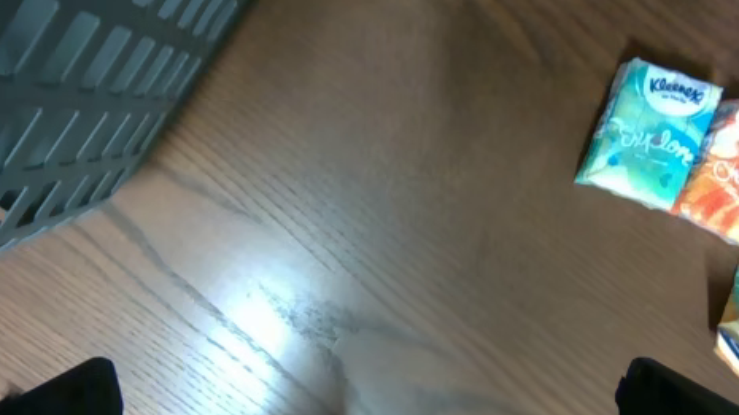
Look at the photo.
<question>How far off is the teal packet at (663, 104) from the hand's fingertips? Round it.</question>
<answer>26 centimetres.</answer>
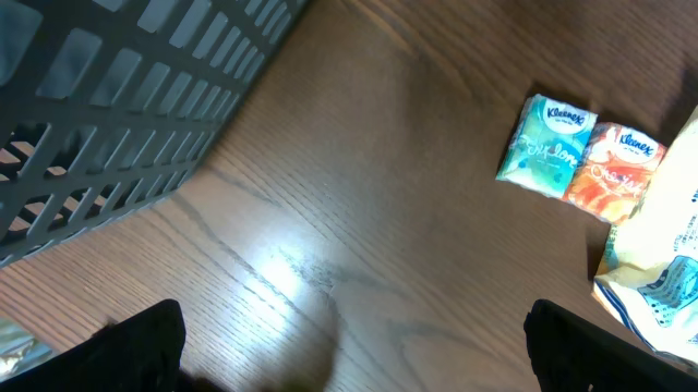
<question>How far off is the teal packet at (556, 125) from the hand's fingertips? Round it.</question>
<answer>26 centimetres.</answer>
